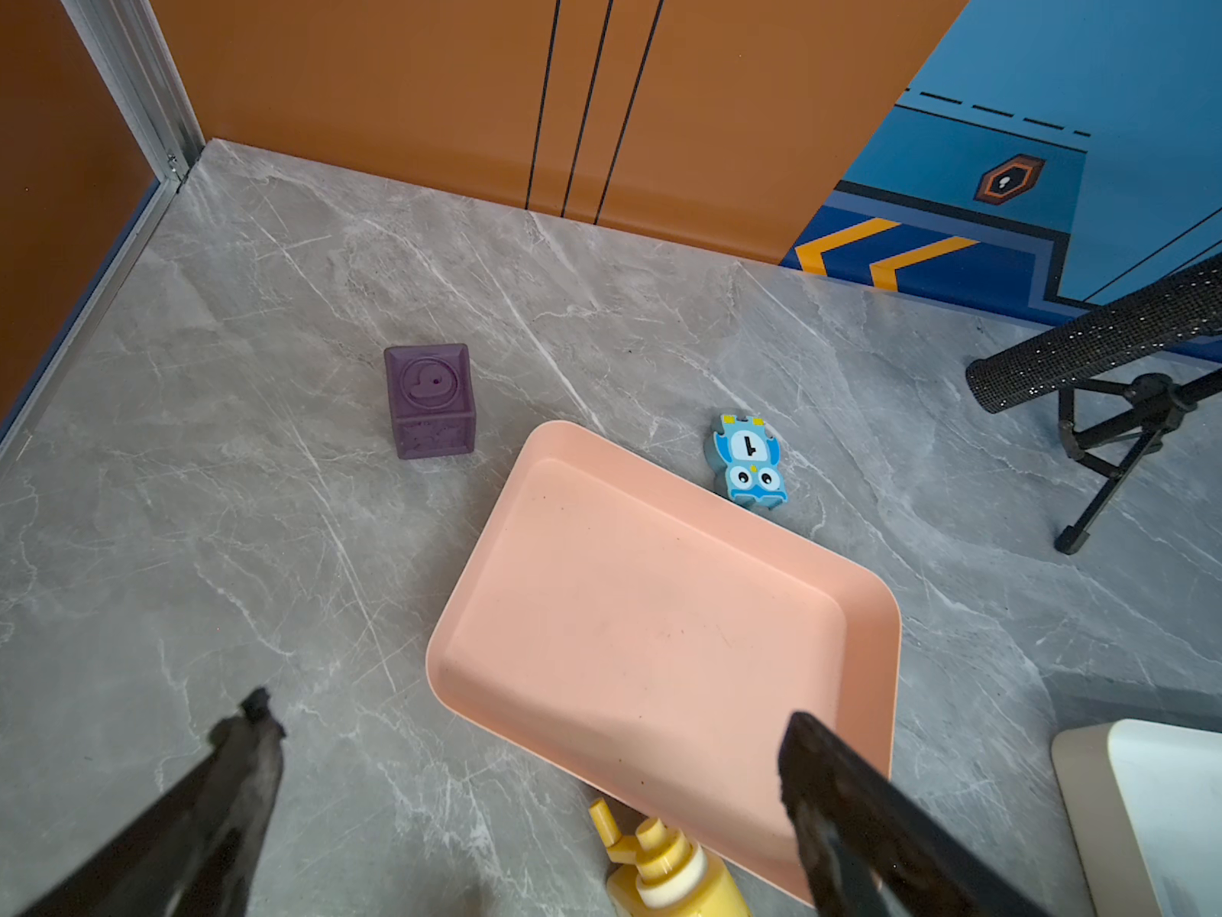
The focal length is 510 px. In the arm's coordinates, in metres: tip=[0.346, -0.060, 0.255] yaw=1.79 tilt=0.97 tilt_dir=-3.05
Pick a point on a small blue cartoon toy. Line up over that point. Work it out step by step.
Small blue cartoon toy: at (742, 447)
Spot straight below the gripper: (468, 741)
Error right in the picture ~ 0.198 m
Error up in the picture ~ 0.184 m
Picture right, in the arm's axes = (cos(yaw), sin(yaw)) = (cos(1.79), sin(1.79)) = (-0.217, 0.976)
Picture up, in the arm's axes = (-sin(yaw), cos(yaw)) = (-0.976, -0.217)
Move = error right * picture right + error up * picture up = 0.198 * (-0.217, 0.976) + 0.184 * (-0.976, -0.217) = (-0.223, 0.153) m
Goal = tip + move = (0.346, -0.060) + (-0.223, 0.153) = (0.123, 0.093) m
Length of the move = sqrt((-0.223)**2 + 0.153**2) = 0.270 m
Already lined up (within 0.02 m)? 0.270 >= 0.02, so no
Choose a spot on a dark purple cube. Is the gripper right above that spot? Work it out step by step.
Dark purple cube: at (431, 403)
Spot straight below the gripper: (468, 741)
Error right in the picture ~ -0.036 m
Error up in the picture ~ 0.181 m
Picture right, in the arm's axes = (cos(yaw), sin(yaw)) = (cos(1.79), sin(1.79)) = (-0.217, 0.976)
Picture up, in the arm's axes = (-sin(yaw), cos(yaw)) = (-0.976, -0.217)
Move = error right * picture right + error up * picture up = -0.036 * (-0.217, 0.976) + 0.181 * (-0.976, -0.217) = (-0.169, -0.074) m
Goal = tip + move = (0.346, -0.060) + (-0.169, -0.074) = (0.177, -0.134) m
Length of the move = sqrt((-0.169)**2 + (-0.074)**2) = 0.184 m
Lined up (within 0.02 m)? 0.184 >= 0.02, so no
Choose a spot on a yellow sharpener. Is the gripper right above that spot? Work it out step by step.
Yellow sharpener: at (670, 880)
Spot straight below the gripper: (468, 741)
Error right in the picture ~ 0.087 m
Error up in the picture ~ -0.051 m
Picture right, in the arm's axes = (cos(yaw), sin(yaw)) = (cos(1.79), sin(1.79)) = (-0.217, 0.976)
Picture up, in the arm's axes = (-sin(yaw), cos(yaw)) = (-0.976, -0.217)
Move = error right * picture right + error up * picture up = 0.087 * (-0.217, 0.976) + (-0.051) * (-0.976, -0.217) = (0.031, 0.096) m
Goal = tip + move = (0.346, -0.060) + (0.031, 0.096) = (0.377, 0.036) m
Length of the move = sqrt(0.031**2 + 0.096**2) = 0.101 m
Lined up (within 0.02 m)? 0.101 >= 0.02, so no
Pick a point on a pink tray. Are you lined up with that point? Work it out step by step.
Pink tray: at (645, 622)
Spot straight below the gripper: (468, 741)
Error right in the picture ~ 0.115 m
Error up in the picture ~ 0.065 m
Picture right, in the arm's axes = (cos(yaw), sin(yaw)) = (cos(1.79), sin(1.79)) = (-0.217, 0.976)
Picture up, in the arm's axes = (-sin(yaw), cos(yaw)) = (-0.976, -0.217)
Move = error right * picture right + error up * picture up = 0.115 * (-0.217, 0.976) + 0.065 * (-0.976, -0.217) = (-0.088, 0.098) m
Goal = tip + move = (0.346, -0.060) + (-0.088, 0.098) = (0.258, 0.038) m
Length of the move = sqrt((-0.088)**2 + 0.098**2) = 0.132 m
Lined up (within 0.02 m)? 0.132 >= 0.02, so no
